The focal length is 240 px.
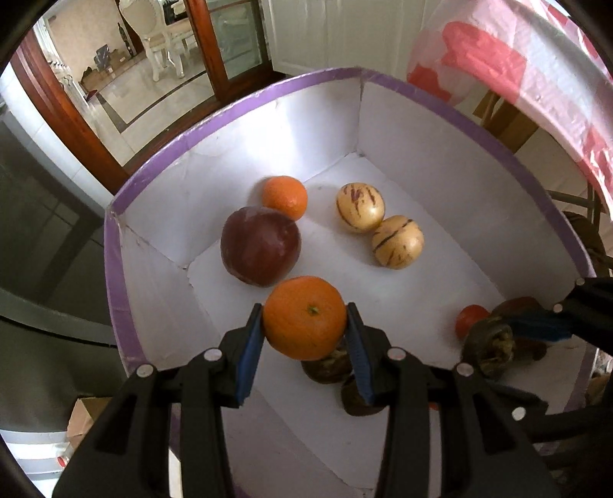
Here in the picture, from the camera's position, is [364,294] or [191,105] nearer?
[364,294]

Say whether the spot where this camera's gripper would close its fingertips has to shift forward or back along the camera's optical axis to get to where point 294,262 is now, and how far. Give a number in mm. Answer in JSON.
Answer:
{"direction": "forward", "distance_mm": 50}

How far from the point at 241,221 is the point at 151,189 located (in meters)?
0.071

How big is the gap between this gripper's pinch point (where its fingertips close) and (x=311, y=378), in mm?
69

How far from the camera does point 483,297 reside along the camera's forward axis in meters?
0.184

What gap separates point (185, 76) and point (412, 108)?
217.3 cm

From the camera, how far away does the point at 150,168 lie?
0.127 m

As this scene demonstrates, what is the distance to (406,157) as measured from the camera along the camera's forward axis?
20.5cm

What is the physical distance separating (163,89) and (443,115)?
2.186 metres

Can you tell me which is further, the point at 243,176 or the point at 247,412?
the point at 243,176

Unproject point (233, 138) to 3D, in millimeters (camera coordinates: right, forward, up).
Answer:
(-55, 162, 87)

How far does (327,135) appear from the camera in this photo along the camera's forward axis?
21.6 cm

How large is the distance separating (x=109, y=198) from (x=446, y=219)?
1.285 m

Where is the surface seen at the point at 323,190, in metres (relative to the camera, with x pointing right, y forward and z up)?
(0.019, 0.240, 0.064)

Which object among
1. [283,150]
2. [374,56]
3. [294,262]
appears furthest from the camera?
[374,56]

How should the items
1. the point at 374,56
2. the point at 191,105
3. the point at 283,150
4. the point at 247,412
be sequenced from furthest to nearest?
the point at 191,105 > the point at 374,56 > the point at 283,150 > the point at 247,412

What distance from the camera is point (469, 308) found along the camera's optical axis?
0.541ft

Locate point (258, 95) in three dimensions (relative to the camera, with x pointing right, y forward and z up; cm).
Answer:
(-3.6, 14.7, 11.8)

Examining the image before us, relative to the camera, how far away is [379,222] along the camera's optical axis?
194mm

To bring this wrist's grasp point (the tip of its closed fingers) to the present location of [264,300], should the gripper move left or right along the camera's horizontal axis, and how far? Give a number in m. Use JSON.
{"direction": "left", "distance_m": 0.035}

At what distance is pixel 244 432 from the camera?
0.374ft

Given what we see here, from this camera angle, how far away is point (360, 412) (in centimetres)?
14.3

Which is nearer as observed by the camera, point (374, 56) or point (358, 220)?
point (358, 220)

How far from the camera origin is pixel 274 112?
166 mm

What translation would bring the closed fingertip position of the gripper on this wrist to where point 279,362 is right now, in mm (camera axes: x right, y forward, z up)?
(-21, 49, -57)

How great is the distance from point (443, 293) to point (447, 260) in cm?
3.4

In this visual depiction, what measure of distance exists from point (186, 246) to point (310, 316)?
6.14 inches
